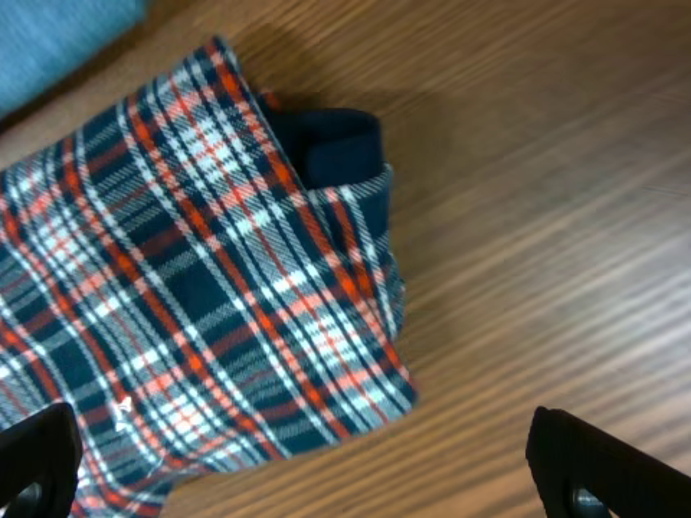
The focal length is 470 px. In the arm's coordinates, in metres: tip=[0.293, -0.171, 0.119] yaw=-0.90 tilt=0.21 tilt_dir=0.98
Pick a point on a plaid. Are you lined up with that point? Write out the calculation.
Plaid: at (151, 281)
Going straight down, the gripper lands at: (332, 293)
Offset right in the image ≈ -0.074 m
Offset up in the image ≈ 0.002 m
Image right, in the arm's axes = (cos(yaw), sin(yaw)) = (cos(-0.90), sin(-0.90)) = (0.622, -0.783)
Image up, in the arm's axes = (-sin(yaw), cos(yaw)) = (0.783, 0.622)
Move = offset right × image right + offset up × image up = -0.074 × (0.622, -0.783) + 0.002 × (0.783, 0.622) = (-0.044, 0.059) m
Target = tip + move = (0.293, -0.171) + (-0.044, 0.059) = (0.249, -0.112) m
Length of the move = √((-0.044)² + 0.059²) = 0.074 m
Lined up (within 0.02 m)? 0.074 ≥ 0.02, so no
